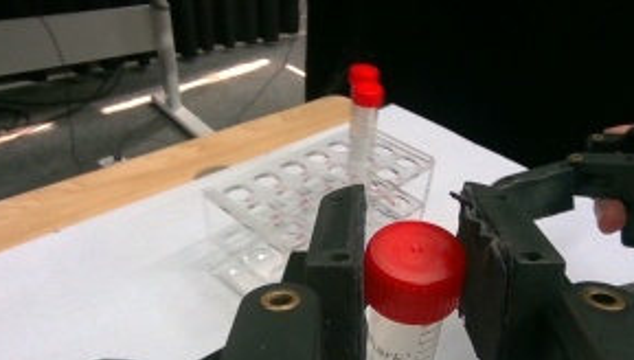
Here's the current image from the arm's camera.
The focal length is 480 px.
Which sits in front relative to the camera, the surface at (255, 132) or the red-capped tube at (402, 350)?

the red-capped tube at (402, 350)

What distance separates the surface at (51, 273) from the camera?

approx. 35.0 cm

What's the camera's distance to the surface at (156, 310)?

approx. 32.5 cm

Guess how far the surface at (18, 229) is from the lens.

approx. 42.0 cm

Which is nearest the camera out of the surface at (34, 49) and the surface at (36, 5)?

the surface at (34, 49)

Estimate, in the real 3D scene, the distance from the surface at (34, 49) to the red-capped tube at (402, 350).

approx. 175.5 cm

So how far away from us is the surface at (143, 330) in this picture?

approx. 31.1 cm

